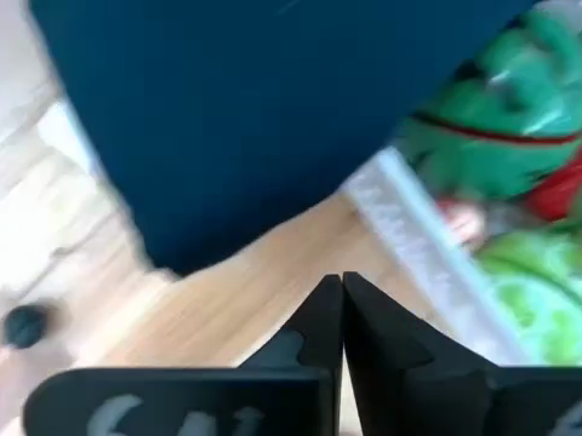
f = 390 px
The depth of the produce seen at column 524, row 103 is 0.11m.
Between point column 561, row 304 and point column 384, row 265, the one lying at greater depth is point column 384, row 265.
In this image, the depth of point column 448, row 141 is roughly 0.13m.
